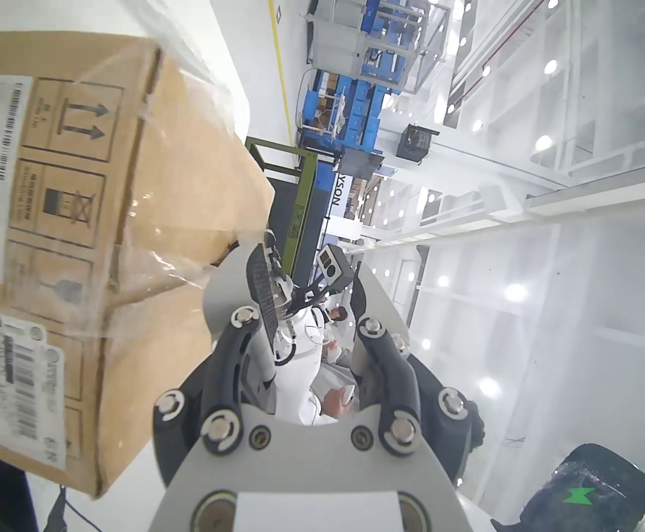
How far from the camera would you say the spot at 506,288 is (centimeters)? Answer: The camera is 469.2 centimeters from the spot at 506,288.
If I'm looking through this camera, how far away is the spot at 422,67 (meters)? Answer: Approximately 3.646 meters.
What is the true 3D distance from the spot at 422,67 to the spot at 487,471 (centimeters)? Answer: Approximately 768.9 centimeters.
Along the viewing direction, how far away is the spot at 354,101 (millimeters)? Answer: Maybe 4319 millimeters.
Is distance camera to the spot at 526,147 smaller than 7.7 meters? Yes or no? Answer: Yes
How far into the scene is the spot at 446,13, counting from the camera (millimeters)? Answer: Looks like 3135 millimeters.
